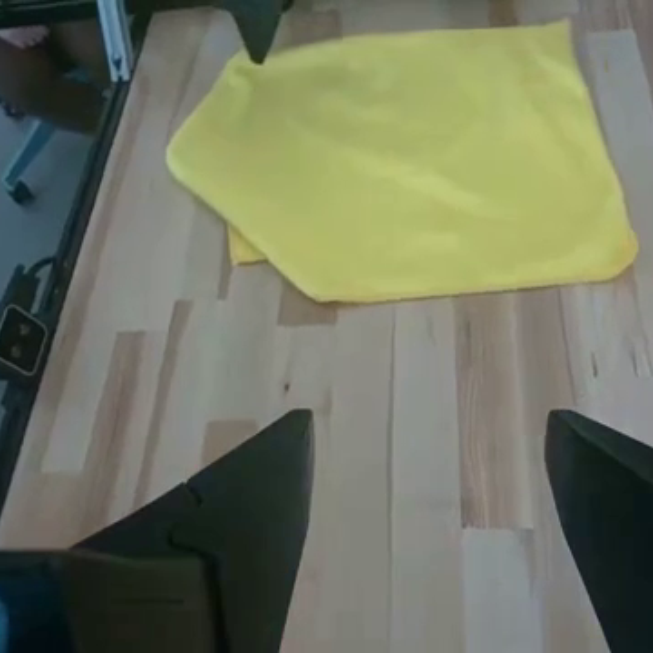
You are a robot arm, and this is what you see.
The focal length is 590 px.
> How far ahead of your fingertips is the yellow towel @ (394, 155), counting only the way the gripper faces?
Around 43.3 centimeters.
